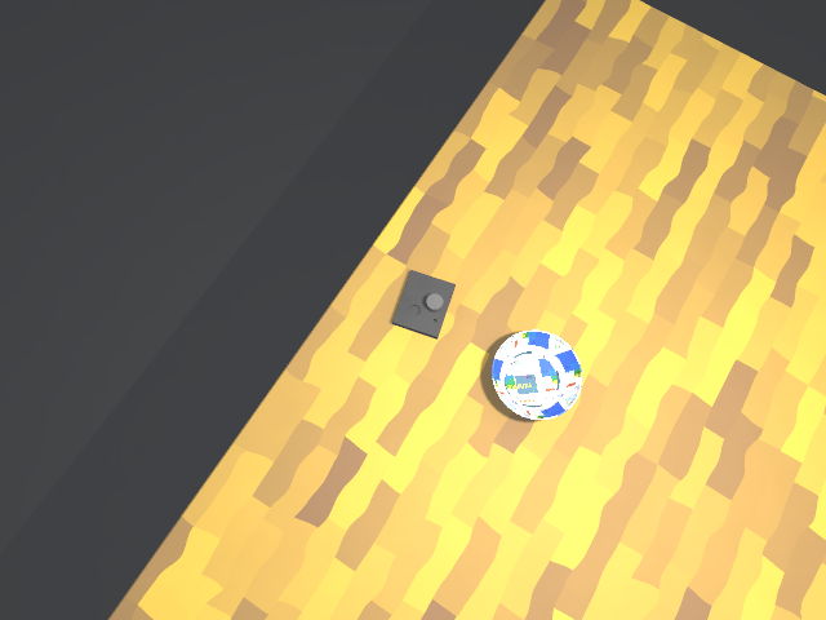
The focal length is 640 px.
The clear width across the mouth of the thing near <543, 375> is 4.1 in.
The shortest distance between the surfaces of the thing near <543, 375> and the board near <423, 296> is 3.0 in.
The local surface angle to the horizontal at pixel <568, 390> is 59 deg.
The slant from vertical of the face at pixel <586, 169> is 90 deg.
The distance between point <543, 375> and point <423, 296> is 7.1 in.
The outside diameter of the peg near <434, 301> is 0.8 in.
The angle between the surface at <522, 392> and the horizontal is 0 deg.
